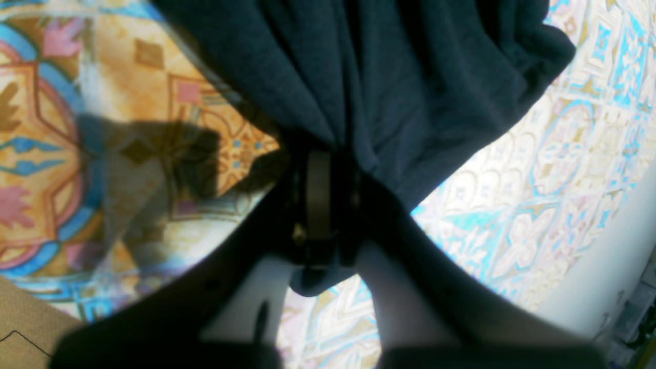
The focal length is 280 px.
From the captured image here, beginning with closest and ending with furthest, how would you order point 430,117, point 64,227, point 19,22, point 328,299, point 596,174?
1. point 19,22
2. point 64,227
3. point 430,117
4. point 328,299
5. point 596,174

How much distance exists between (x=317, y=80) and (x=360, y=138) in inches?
1.14

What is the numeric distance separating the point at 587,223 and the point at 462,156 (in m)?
0.31

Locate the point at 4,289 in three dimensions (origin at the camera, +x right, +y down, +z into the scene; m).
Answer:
(-0.114, 0.037, 0.097)

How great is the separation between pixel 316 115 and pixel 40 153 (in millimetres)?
89

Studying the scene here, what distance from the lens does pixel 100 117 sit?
0.298 feet

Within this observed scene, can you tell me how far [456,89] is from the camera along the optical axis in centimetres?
12.7

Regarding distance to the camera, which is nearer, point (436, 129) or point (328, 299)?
point (436, 129)

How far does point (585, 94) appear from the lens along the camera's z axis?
228mm

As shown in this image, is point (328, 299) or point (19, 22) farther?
point (328, 299)

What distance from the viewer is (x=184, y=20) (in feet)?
0.30

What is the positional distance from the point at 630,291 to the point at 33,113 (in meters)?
1.03

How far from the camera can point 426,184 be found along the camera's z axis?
148 mm

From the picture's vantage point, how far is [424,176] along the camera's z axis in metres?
0.14

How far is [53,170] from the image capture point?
90 mm

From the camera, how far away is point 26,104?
0.08m

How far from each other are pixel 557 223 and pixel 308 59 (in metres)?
0.32

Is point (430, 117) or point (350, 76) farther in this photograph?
point (430, 117)

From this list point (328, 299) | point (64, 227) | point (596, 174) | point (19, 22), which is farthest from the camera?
point (596, 174)

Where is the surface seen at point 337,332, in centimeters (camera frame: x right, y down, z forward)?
(0.6, 9.7, 18.5)

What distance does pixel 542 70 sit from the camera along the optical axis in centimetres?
14.6

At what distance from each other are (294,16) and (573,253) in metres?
0.43

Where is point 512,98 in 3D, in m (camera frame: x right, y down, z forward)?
(0.093, -0.044, 0.141)
